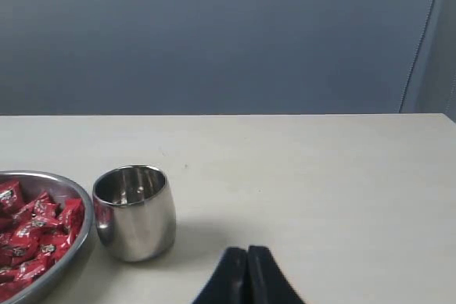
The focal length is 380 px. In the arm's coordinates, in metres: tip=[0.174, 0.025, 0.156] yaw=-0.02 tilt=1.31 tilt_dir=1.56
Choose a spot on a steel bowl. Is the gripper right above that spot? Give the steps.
Steel bowl: pixel (59, 187)
Going straight down, the gripper lands: below the image
Gap right in the image: about -0.210 m
Gap up in the image: about 0.266 m
Image right, in the arm's axes = (cos(yaw), sin(yaw)) = (cos(-0.02), sin(-0.02)) = (1.000, -0.020)
Image up, in the arm's axes = (-sin(yaw), cos(yaw)) = (0.020, 1.000)
Move = gap right * image right + gap up * image up = -0.210 * (1.000, -0.020) + 0.266 * (0.020, 1.000) = (-0.205, 0.270) m
Goal = tip + move = (0.174, 0.025) + (-0.205, 0.270) = (-0.031, 0.295) m
Distance to move = sqrt((-0.205)^2 + 0.270^2) = 0.339 m
Lined up (within 0.02 m)? 0.339 >= 0.02, so no
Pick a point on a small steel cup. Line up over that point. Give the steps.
Small steel cup: pixel (134, 210)
Going straight down, the gripper lands: below the image
Gap right in the image: about -0.099 m
Gap up in the image: about 0.174 m
Image right, in the arm's axes = (cos(yaw), sin(yaw)) = (cos(-0.02), sin(-0.02)) = (1.000, -0.020)
Image up, in the arm's axes = (-sin(yaw), cos(yaw)) = (0.020, 1.000)
Move = gap right * image right + gap up * image up = -0.099 * (1.000, -0.020) + 0.174 * (0.020, 1.000) = (-0.096, 0.176) m
Goal = tip + move = (0.174, 0.025) + (-0.096, 0.176) = (0.078, 0.201) m
Distance to move = sqrt((-0.096)^2 + 0.176^2) = 0.200 m
Lined up before moving (within 0.02 m)? 0.200 >= 0.02, so no
